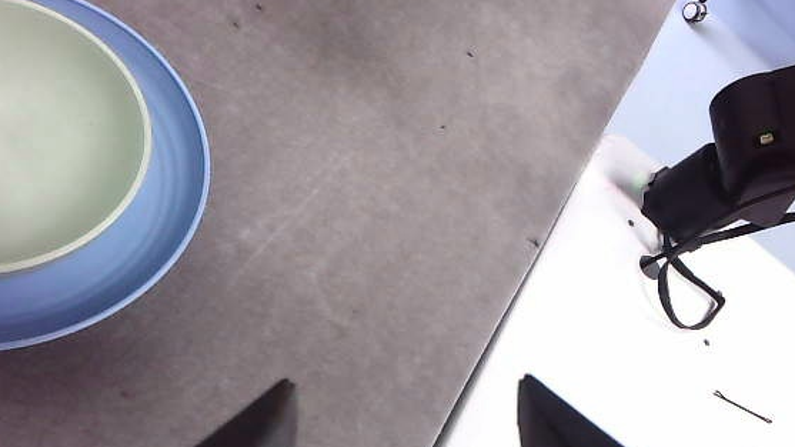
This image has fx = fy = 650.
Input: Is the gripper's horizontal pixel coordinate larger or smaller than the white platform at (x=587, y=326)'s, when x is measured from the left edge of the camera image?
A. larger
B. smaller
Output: B. smaller
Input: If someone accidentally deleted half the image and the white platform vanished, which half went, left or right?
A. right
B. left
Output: A. right
